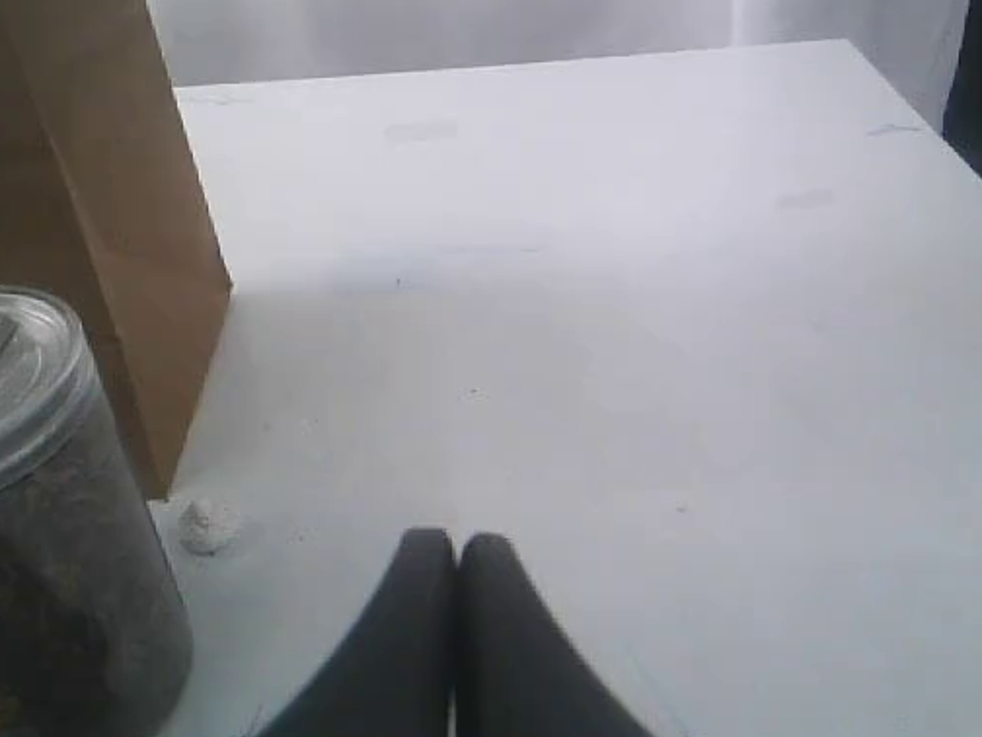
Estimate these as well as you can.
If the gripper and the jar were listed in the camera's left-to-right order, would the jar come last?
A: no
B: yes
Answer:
A: no
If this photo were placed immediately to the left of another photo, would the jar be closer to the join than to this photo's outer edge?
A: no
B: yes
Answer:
A: no
